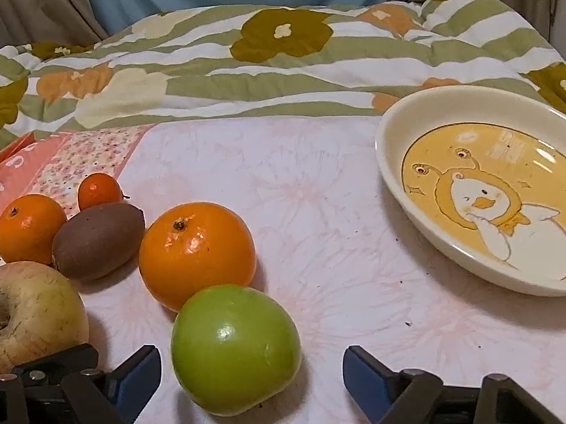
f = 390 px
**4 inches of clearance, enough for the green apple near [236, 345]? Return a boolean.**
True

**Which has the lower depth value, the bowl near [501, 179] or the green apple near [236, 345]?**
The green apple is closer.

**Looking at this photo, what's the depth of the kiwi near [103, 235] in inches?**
Depth: 9 inches.

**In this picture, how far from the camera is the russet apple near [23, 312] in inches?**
That's 6 inches.

